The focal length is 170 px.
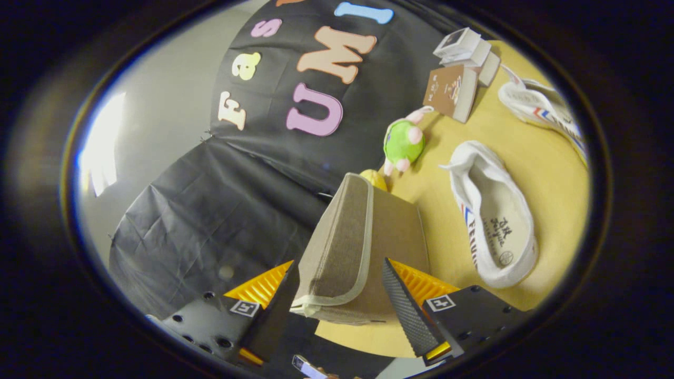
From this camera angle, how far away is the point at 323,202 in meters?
1.073

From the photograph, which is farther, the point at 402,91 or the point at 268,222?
the point at 268,222

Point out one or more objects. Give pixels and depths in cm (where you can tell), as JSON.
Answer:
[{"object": "brown book", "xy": [451, 92], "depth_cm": 28.1}, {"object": "yellow table", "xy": [552, 179]}]

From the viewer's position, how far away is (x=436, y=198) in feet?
0.995

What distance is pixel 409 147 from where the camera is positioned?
39.9 centimetres

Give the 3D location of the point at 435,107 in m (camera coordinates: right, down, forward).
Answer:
(0.285, -0.304, 0.394)

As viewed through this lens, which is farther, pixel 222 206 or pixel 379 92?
pixel 222 206

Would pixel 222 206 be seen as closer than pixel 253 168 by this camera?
Yes

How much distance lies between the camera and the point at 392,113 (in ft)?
2.378

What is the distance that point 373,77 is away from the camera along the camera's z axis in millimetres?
610

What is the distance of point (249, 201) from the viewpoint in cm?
94.8

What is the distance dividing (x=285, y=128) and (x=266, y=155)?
0.965 feet

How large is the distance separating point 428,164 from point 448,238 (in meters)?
0.242

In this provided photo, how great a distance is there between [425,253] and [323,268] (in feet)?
0.572

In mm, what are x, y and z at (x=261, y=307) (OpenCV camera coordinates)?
(-42, 66, 64)

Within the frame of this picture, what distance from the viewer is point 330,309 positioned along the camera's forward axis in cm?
11.5

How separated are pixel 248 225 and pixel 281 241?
21.5 centimetres

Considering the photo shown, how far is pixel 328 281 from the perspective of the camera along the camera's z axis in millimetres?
132
